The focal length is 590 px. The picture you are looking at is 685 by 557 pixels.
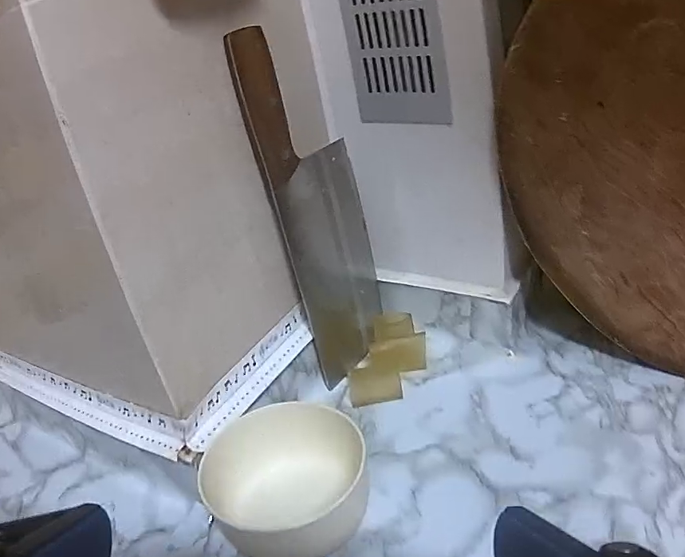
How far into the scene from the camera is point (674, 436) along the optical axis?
15.29 inches

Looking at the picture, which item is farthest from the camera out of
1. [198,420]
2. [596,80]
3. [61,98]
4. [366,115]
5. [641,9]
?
[366,115]

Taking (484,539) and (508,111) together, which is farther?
(508,111)

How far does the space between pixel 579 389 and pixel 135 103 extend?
1.278 feet

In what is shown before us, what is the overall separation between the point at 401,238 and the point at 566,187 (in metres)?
0.160

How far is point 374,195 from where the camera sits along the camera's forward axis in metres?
0.508

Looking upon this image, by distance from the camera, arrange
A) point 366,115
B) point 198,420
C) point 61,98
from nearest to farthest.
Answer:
point 61,98, point 198,420, point 366,115

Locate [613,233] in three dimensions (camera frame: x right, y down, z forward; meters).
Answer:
(0.201, -0.039, 0.407)

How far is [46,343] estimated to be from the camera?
1.441 feet

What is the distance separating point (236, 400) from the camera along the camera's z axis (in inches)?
16.52

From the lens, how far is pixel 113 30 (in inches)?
11.69

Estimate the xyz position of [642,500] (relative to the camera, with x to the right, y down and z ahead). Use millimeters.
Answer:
(208, 143, 346)

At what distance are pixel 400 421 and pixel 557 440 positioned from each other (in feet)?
0.408

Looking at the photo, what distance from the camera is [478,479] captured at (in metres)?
0.391

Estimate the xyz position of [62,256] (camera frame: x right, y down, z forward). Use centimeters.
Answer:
(-17.7, -1.8, 34.7)

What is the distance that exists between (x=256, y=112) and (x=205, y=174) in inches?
2.19

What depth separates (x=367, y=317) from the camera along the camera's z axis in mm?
526

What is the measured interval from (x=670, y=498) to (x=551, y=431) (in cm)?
10.7

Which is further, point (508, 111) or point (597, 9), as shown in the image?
point (508, 111)

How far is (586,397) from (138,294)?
346mm

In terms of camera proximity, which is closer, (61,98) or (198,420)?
(61,98)

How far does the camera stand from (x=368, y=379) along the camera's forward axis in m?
0.486

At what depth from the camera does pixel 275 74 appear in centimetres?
39.2
